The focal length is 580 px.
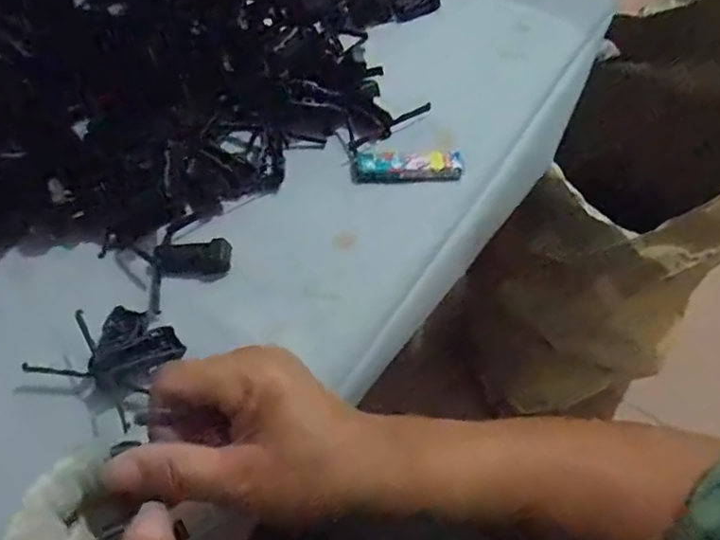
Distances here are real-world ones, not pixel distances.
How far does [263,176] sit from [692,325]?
0.717 m

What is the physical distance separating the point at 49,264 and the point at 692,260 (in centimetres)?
49.3

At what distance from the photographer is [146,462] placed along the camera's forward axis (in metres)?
0.225

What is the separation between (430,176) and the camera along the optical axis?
43.3 centimetres

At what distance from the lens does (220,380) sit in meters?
0.235

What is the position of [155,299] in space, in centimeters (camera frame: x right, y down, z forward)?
(-13.1, 1.9, 36.6)

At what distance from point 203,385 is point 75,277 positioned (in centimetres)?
19.5

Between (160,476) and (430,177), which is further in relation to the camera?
(430,177)

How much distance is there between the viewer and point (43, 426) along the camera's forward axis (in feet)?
1.056

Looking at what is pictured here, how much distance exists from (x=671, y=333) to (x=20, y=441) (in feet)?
2.865

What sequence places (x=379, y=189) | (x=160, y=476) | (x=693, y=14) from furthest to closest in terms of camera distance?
(x=693, y=14), (x=379, y=189), (x=160, y=476)

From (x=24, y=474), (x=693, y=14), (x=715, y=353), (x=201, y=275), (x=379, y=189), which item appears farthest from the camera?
(x=715, y=353)

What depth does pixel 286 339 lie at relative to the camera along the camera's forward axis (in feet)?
1.193

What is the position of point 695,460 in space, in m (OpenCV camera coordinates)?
(0.172, 0.098, 0.299)

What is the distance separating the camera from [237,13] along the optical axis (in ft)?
1.429

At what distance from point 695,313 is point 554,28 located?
1.724 ft

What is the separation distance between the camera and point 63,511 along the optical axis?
0.217 meters

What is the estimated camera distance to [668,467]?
300mm

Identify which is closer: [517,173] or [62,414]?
[62,414]

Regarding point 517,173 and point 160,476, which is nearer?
point 160,476

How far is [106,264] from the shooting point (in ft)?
1.261

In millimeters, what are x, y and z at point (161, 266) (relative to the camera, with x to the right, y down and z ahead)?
(-131, -2, 375)

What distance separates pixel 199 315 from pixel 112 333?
5.2 cm
